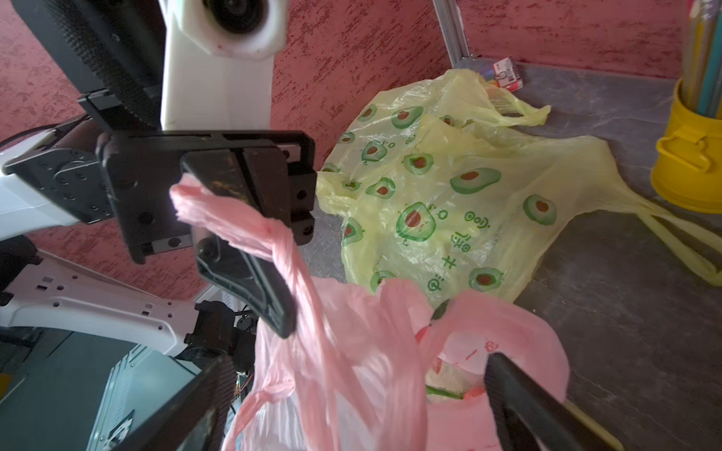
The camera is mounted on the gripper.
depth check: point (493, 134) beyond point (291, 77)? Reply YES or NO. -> NO
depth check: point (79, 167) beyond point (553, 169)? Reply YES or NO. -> NO
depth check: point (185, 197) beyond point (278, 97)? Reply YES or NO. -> NO
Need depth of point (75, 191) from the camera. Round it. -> 18 cm
